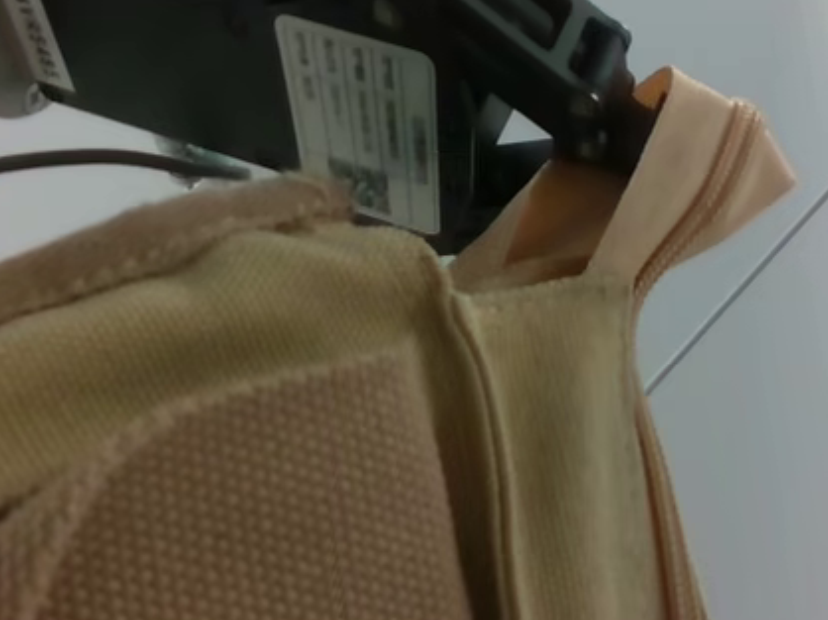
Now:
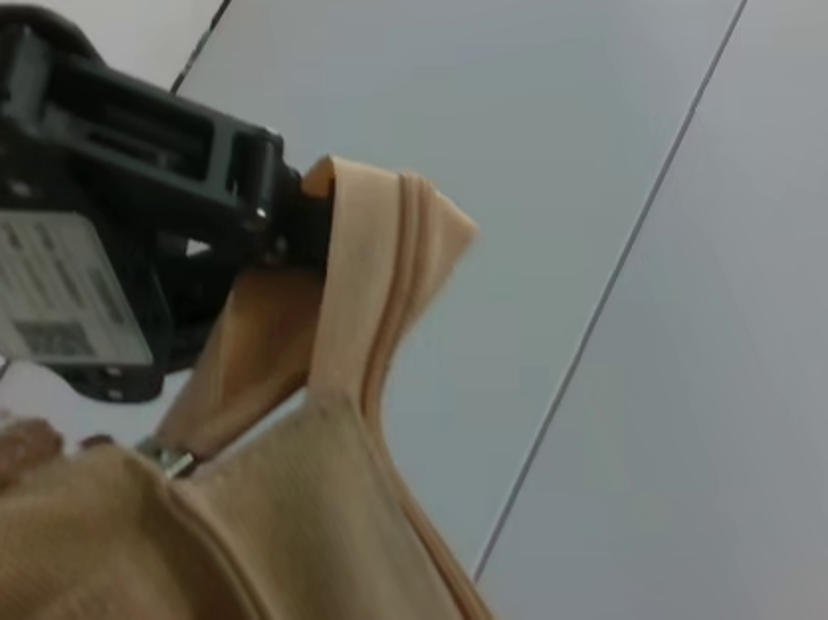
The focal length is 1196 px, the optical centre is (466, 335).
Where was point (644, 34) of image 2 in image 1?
[804, 106]
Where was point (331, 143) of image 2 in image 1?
hidden
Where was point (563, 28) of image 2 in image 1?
[729, 79]
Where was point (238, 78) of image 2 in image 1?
hidden
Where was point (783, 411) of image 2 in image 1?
out of view
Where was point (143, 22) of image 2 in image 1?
out of view
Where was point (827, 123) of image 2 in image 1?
out of view
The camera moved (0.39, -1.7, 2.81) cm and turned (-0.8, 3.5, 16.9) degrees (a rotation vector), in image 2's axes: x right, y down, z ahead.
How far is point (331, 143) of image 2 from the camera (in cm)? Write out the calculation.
Same point in image 1: hidden, so can't triangulate
Depth by eye ~ 71.2 cm
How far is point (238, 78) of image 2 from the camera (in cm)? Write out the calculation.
Same point in image 1: hidden, so can't triangulate
Depth by eye ~ 78.3 cm
